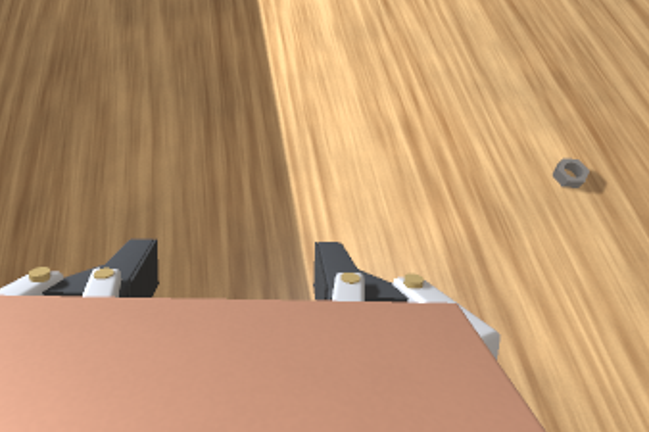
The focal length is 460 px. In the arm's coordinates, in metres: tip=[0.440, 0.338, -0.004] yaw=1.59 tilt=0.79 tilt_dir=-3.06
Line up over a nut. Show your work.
Nut: pixel (575, 169)
Spot straight below the gripper: (259, 320)
Offset right in the picture ≈ 0.157 m
Offset up in the picture ≈ 0.072 m
Picture right, in the arm's axes = (cos(yaw), sin(yaw)) = (cos(1.59), sin(1.59)) = (-0.019, 1.000)
Picture up, in the arm's axes = (-sin(yaw), cos(yaw)) = (-1.000, -0.019)
Move = offset right × picture right + offset up × picture up = 0.157 × (-0.019, 1.000) + 0.072 × (-1.000, -0.019) = (-0.075, 0.156) m
New position = tip + move = (0.440, 0.338) + (-0.075, 0.156) = (0.365, 0.494) m
Distance to move = √((-0.075)² + 0.156²) = 0.173 m
Lined up to begin with (within 0.02 m)? 0.173 ≥ 0.02, so no
